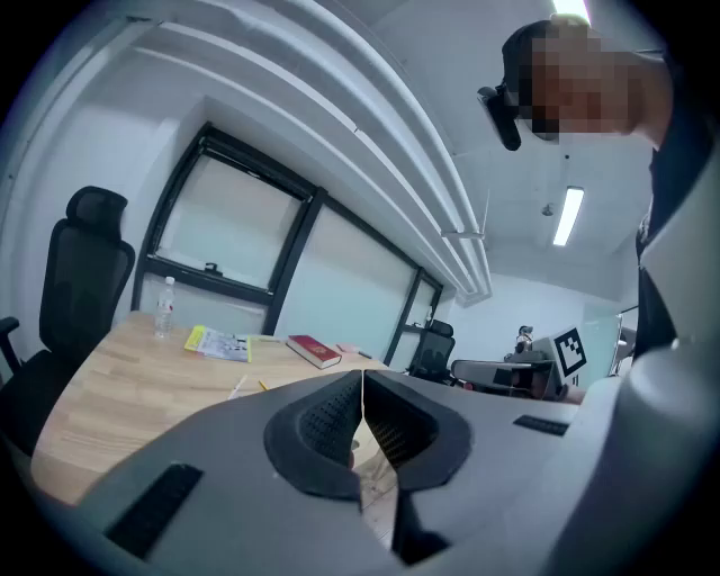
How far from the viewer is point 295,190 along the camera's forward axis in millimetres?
1068

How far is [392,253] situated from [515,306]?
2.901 m

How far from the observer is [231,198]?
86.1 cm

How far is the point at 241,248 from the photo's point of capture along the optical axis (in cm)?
98.8

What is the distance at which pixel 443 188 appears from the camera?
1023mm

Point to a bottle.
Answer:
(167,308)

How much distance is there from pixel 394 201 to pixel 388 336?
1699 mm

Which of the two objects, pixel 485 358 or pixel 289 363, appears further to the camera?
pixel 485 358

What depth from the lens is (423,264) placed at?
7.279ft

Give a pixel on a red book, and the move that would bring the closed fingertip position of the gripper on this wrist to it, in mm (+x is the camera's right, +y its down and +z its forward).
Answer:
(313, 351), offset (-247, 281, 715)

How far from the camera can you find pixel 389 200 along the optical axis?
1.314 metres

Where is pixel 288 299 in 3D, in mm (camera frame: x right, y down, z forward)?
(-564, 105, 1284)

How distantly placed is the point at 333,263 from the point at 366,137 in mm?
998

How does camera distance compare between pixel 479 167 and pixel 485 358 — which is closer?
pixel 479 167

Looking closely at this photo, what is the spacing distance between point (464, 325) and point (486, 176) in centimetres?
279.4

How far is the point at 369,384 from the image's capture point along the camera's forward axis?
9.7cm

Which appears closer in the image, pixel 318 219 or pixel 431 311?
pixel 318 219

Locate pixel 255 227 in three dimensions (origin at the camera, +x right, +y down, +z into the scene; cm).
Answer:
(-70.5, -40.0, 101.6)

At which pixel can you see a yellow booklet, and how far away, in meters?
(217, 342), 0.573 meters

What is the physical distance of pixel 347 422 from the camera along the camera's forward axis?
0.084 meters
